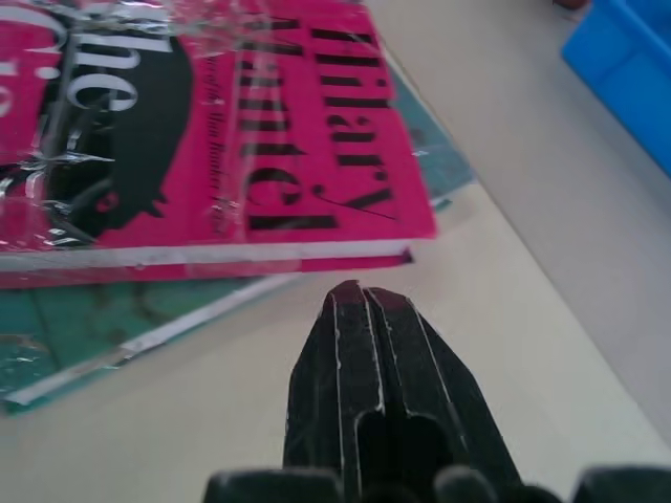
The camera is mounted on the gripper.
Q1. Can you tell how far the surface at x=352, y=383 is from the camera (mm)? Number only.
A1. 62

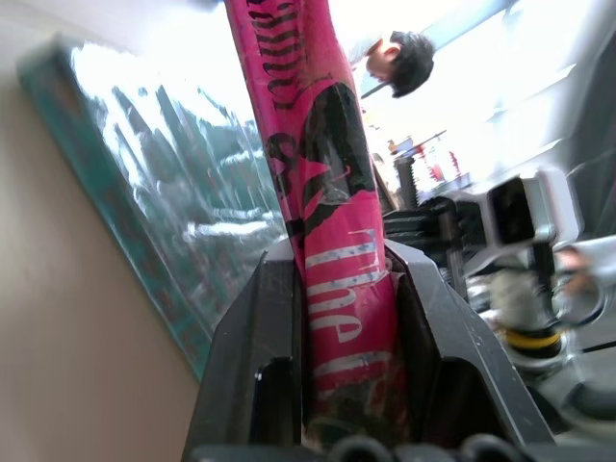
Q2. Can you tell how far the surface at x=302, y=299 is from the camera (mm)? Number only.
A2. 71

